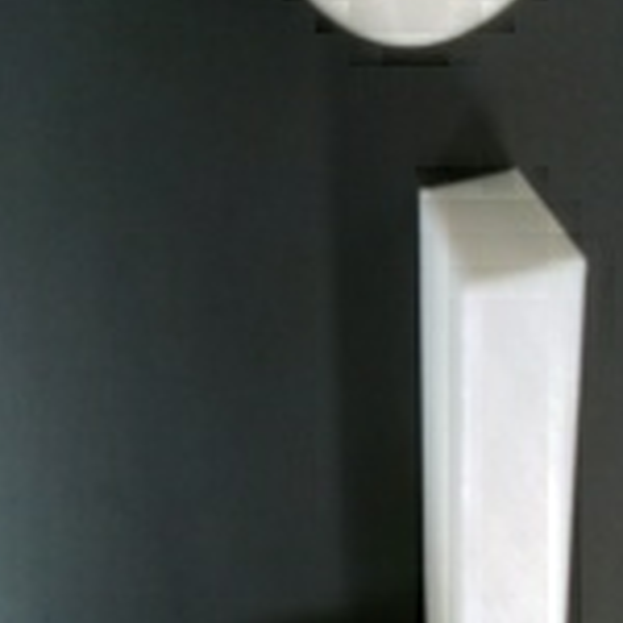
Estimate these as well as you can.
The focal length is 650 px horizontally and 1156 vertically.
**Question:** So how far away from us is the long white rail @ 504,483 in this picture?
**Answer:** The depth is 0.117m.

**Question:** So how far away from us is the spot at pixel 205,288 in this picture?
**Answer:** The depth is 0.136m.

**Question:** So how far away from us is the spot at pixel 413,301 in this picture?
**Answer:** The depth is 0.142m.

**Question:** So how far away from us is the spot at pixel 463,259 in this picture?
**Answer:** The depth is 0.114m.

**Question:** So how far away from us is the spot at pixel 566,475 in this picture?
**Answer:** The depth is 0.118m.

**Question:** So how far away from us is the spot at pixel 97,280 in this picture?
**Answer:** The depth is 0.134m.

